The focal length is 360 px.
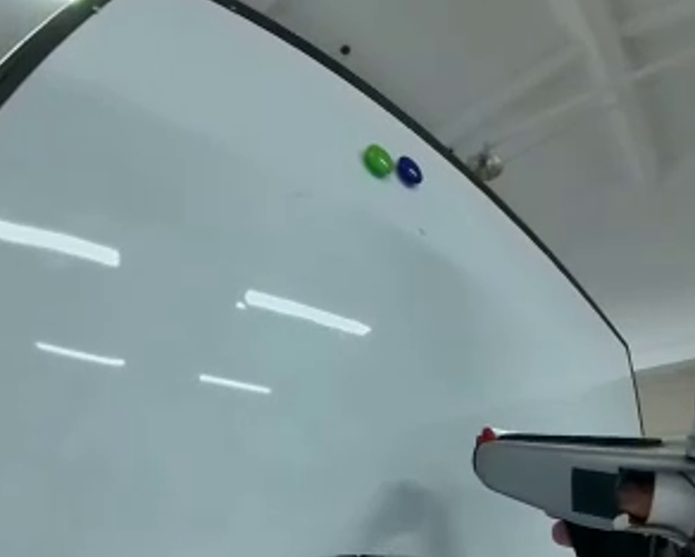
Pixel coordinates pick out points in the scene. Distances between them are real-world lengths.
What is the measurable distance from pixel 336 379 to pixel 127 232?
12.9 centimetres

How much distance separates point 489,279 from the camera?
0.37 meters

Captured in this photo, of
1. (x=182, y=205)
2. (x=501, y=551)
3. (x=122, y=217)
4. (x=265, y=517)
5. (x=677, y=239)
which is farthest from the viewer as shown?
(x=677, y=239)

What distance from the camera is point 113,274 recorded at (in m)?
0.15

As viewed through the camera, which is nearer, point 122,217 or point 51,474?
point 51,474

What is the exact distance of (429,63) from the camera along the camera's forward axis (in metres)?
2.20

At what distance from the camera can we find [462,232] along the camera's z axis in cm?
37.1

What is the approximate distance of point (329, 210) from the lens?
0.824 feet

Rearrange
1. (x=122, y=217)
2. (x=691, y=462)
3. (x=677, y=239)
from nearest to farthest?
(x=691, y=462), (x=122, y=217), (x=677, y=239)

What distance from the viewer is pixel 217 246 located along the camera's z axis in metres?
0.18

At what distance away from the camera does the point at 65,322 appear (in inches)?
4.94

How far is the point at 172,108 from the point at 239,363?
15.9 centimetres

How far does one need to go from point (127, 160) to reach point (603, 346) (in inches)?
32.00

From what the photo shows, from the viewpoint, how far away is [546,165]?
96.76 inches

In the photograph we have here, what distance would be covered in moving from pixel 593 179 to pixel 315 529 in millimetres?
3111

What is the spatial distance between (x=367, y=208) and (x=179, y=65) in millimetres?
164

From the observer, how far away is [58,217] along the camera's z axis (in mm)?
141

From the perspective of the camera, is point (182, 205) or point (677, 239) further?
point (677, 239)

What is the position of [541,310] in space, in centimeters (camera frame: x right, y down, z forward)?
(25.6, 3.3, 44.1)

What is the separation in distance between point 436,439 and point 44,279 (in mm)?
236

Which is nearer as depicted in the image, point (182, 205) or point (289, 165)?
point (182, 205)

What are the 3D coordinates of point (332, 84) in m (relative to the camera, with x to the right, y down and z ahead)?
(-0.015, -0.182, 0.335)

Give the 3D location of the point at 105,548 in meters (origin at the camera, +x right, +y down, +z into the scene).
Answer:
(-0.092, 0.092, 0.094)
